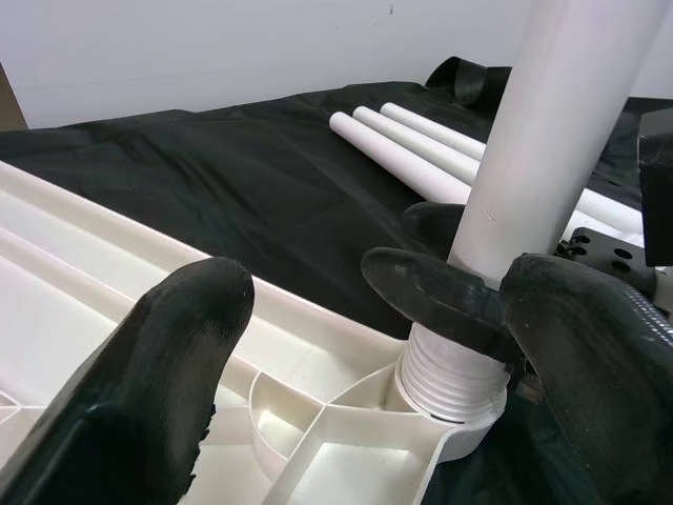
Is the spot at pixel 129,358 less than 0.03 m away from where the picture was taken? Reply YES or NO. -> NO
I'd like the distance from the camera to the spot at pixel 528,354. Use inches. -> Approx. 3.6 in
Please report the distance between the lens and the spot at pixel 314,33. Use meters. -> Approx. 0.602 m
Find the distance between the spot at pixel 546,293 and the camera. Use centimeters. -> Approx. 8.4 cm
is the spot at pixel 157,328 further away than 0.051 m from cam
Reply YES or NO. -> YES
